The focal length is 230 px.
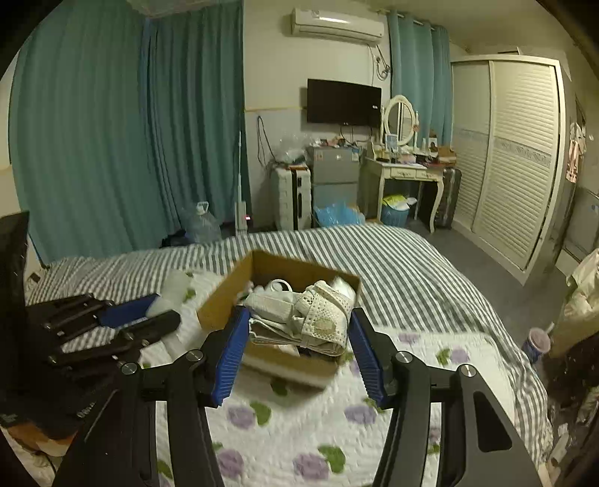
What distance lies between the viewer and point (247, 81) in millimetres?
1609

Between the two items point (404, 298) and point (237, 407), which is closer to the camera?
point (237, 407)

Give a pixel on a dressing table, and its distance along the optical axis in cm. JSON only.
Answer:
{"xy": [401, 172], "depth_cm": 181.6}

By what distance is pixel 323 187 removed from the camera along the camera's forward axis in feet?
6.008

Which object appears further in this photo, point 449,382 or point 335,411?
point 335,411

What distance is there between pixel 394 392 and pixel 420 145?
260.4cm

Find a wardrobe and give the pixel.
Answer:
[517, 157]

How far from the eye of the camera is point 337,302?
0.372 ft

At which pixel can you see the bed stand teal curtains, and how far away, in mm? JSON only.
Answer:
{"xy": [112, 150], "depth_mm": 1085}

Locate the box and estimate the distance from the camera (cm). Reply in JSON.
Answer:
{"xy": [221, 304], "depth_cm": 37.3}

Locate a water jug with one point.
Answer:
[202, 225]

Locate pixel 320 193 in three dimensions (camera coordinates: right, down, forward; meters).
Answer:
(0.170, -0.480, 1.852)

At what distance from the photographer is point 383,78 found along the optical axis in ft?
5.640

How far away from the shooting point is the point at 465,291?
0.456 metres

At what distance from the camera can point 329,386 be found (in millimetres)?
334

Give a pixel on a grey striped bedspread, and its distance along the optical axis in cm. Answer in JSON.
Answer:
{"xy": [393, 262], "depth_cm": 57.3}

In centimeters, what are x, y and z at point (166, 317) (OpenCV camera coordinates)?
(-10.0, 4.9, 14.7)

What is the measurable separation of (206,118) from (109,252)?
1407mm

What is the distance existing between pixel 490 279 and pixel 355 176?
1.481 meters

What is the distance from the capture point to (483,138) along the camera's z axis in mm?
1565

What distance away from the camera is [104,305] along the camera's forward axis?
134mm

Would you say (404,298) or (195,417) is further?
(404,298)

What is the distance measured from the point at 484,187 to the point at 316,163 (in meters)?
1.741
